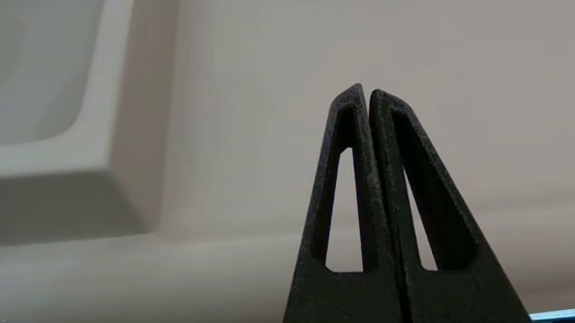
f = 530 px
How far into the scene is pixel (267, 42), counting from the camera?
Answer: ~32.2 cm
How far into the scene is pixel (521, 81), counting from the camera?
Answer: ~28.8 cm
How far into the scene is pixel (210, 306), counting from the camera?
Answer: ~22.9 cm
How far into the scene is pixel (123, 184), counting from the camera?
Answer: ~20.7 cm
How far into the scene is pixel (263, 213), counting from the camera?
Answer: ~25.1 cm
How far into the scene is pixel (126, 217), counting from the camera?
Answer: ~22.4 cm
